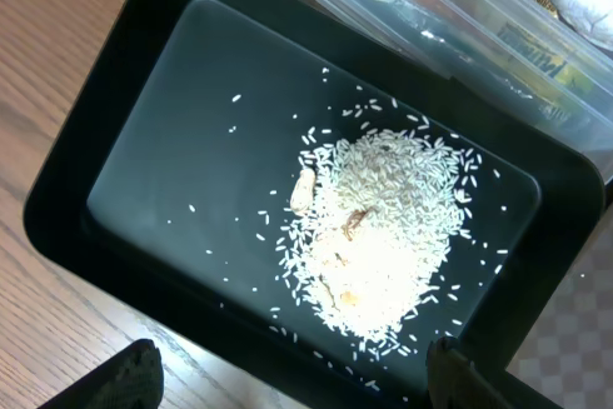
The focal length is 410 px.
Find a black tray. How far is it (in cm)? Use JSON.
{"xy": [164, 153], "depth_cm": 25.4}
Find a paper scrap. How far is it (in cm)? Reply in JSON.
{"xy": [598, 13], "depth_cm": 20.7}
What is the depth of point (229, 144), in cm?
25.2
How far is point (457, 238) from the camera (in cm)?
24.8
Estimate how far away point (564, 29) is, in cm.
14.3
